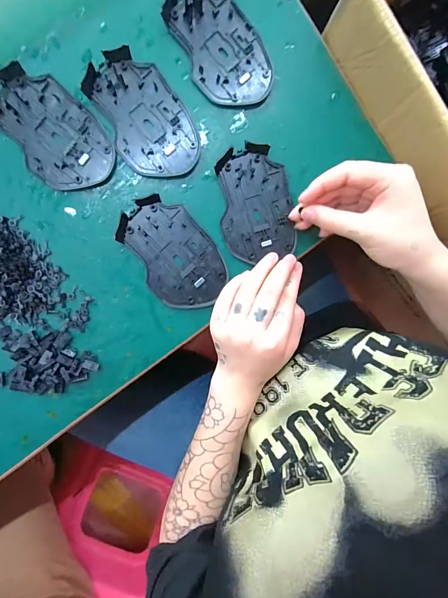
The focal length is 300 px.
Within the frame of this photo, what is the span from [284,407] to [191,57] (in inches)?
14.20

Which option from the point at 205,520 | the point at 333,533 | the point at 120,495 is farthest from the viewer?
the point at 120,495

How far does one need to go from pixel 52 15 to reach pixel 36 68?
5.2 centimetres

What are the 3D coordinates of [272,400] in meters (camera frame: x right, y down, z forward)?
(0.056, 0.117, 0.350)

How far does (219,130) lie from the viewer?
293 millimetres

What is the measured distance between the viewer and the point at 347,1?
0.878 feet

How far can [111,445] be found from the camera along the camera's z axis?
49.8cm

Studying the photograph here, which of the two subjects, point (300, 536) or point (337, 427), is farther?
point (337, 427)

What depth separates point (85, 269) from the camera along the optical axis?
0.291m

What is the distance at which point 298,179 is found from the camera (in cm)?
30.3

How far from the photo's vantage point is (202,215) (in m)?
0.296

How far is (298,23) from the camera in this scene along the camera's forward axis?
29.2cm

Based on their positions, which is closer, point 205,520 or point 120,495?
point 205,520

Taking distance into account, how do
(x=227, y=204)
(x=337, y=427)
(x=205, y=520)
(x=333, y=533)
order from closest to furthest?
(x=333, y=533) → (x=337, y=427) → (x=227, y=204) → (x=205, y=520)

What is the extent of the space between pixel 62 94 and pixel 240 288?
9.32 inches

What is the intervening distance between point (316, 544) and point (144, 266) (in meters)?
0.255

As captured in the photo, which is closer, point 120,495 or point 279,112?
point 279,112

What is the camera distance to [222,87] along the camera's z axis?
0.945ft

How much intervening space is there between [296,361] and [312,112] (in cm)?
26.0

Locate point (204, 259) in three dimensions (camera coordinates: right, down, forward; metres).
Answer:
(-0.019, -0.039, 0.298)

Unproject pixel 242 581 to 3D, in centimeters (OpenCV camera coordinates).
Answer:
(1.3, 20.3, 21.9)

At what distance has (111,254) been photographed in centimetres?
29.2

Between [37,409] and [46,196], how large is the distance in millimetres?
204
